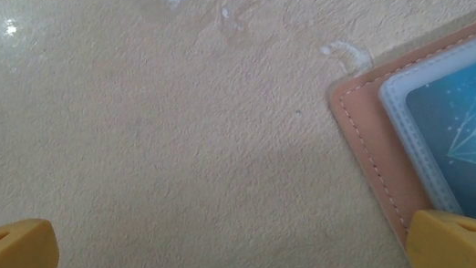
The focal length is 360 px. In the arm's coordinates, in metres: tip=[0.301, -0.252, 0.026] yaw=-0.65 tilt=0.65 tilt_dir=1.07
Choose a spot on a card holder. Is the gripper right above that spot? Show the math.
Card holder: pixel (370, 149)
Going straight down, the gripper lands at: (232, 224)
Error right in the image ≈ 0.039 m
Error up in the image ≈ 0.021 m
Image right, in the arm's axes = (cos(yaw), sin(yaw)) = (cos(-0.65), sin(-0.65)) = (0.796, -0.605)
Image up, in the arm's axes = (-sin(yaw), cos(yaw)) = (0.605, 0.796)
Move = error right × image right + error up × image up = 0.039 × (0.796, -0.605) + 0.021 × (0.605, 0.796) = (0.044, -0.007) m
Target = tip + move = (0.301, -0.252) + (0.044, -0.007) = (0.345, -0.259) m
Length of the move = √(0.044² + (-0.007)²) = 0.045 m
Lined up (within 0.02 m)? 0.045 ≥ 0.02, so no
